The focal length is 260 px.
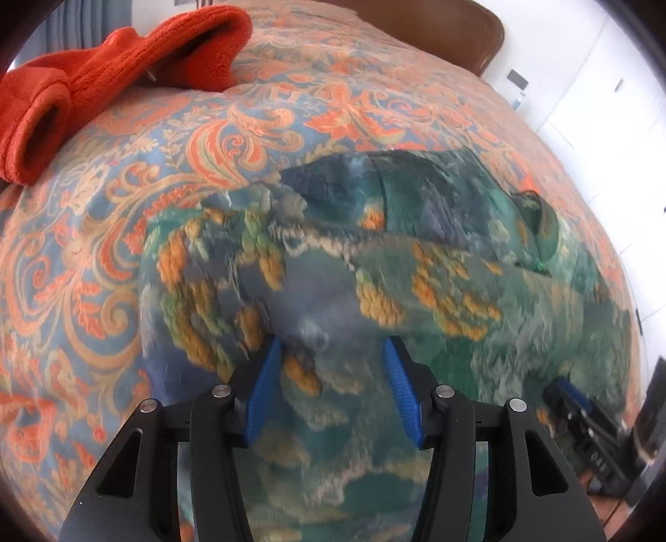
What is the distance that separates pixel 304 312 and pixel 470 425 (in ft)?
0.277

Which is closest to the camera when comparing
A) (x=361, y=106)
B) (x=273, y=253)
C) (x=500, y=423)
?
(x=500, y=423)

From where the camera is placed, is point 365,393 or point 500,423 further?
point 365,393

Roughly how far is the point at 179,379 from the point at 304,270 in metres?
0.077

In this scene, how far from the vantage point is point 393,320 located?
123 millimetres

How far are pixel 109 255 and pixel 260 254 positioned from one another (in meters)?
0.091

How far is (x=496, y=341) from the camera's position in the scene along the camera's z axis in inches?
5.19

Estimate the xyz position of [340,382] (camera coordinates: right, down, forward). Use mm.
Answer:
(5, 49, 113)

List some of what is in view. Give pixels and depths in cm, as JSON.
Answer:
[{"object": "dress", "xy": [374, 271], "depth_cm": 12.6}]

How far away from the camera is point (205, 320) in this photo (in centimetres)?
10.6

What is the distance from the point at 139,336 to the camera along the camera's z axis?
100mm

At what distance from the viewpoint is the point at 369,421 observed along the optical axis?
0.108 m

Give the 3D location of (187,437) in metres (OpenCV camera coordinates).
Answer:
(-0.047, 0.053, 0.064)

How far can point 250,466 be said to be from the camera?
0.084m

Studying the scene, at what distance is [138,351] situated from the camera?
0.319 ft

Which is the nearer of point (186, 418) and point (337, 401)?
point (186, 418)

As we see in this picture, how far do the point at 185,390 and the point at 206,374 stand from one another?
13 mm

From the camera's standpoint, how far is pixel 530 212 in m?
0.222
